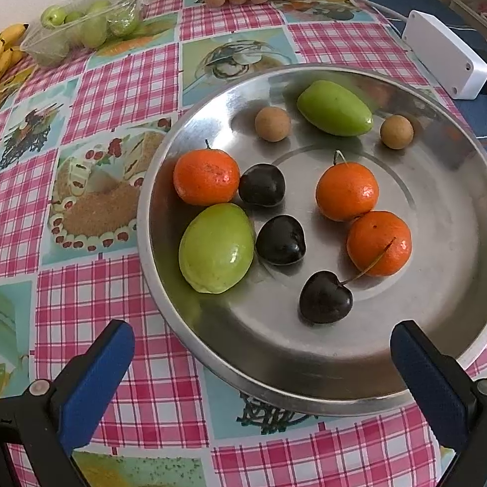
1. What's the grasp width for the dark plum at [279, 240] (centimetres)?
2.6 centimetres
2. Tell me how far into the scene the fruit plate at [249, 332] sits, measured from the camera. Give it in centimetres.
15.7 centimetres
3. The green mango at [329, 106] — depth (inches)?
7.5 inches
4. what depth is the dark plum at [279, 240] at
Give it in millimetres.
159 millimetres
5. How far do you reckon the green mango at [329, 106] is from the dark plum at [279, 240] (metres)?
0.103 metres
